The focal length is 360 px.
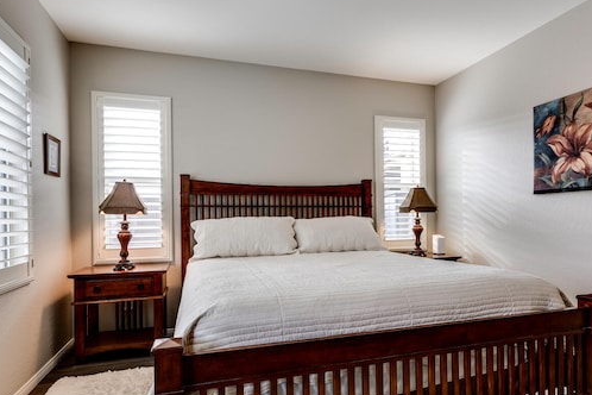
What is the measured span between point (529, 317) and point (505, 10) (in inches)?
95.4

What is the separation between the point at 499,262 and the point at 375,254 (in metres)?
1.45

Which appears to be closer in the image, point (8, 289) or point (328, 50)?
point (8, 289)

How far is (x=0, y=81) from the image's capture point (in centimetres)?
206

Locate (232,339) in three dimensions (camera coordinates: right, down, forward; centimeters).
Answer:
(-24, 53, 130)

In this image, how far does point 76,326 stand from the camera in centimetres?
265

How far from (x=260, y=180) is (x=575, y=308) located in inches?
109

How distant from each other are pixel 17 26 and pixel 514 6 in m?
3.50

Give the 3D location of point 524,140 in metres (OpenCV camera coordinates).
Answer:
(2.06, -0.50, 3.25)

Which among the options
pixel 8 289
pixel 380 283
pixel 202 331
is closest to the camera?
pixel 202 331

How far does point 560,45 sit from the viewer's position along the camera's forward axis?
9.69 feet

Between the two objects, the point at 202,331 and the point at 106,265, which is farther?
the point at 106,265

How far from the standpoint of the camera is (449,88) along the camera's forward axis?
13.9 feet

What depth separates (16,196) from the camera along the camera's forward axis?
2173mm

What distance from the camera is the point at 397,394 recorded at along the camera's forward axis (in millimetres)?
1445

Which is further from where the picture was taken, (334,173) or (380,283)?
(334,173)

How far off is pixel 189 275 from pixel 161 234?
3.98ft

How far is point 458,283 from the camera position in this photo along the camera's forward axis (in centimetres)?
167

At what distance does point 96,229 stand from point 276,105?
2138mm

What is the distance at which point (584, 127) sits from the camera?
2710mm

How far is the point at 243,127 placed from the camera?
372 centimetres

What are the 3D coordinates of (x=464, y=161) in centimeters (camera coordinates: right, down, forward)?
(186, -39, 397)

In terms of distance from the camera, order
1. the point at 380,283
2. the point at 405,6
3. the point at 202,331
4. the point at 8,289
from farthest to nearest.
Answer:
the point at 405,6, the point at 8,289, the point at 380,283, the point at 202,331
